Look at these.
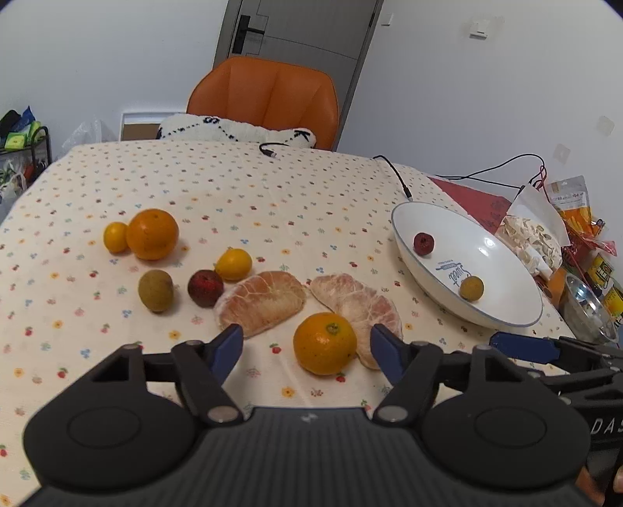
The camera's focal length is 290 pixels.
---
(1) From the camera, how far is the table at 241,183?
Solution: Approximately 35.2 centimetres
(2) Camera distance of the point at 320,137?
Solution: Approximately 81.3 centimetres
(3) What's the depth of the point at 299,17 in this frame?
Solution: Approximately 121.5 centimetres
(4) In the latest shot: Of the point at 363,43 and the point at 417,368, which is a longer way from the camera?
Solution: The point at 363,43
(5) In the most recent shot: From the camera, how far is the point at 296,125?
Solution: Approximately 85.2 centimetres
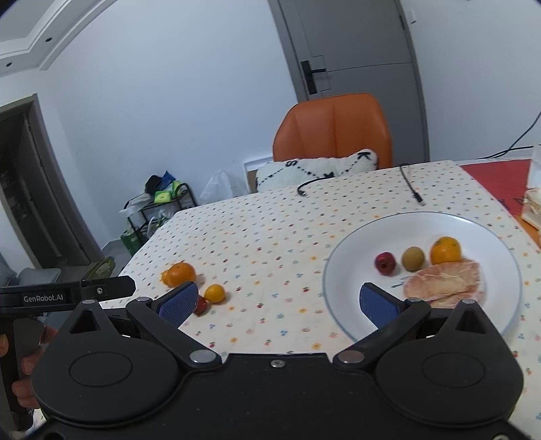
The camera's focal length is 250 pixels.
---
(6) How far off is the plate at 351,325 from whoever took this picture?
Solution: Approximately 19.8 centimetres
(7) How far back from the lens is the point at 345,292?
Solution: Approximately 24.1 centimetres
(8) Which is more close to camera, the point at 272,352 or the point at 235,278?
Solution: The point at 272,352
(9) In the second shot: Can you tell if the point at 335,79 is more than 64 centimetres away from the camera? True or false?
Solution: True
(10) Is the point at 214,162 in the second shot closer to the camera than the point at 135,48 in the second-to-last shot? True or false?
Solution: False
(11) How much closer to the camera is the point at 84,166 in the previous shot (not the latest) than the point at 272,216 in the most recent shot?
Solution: 17.9 centimetres
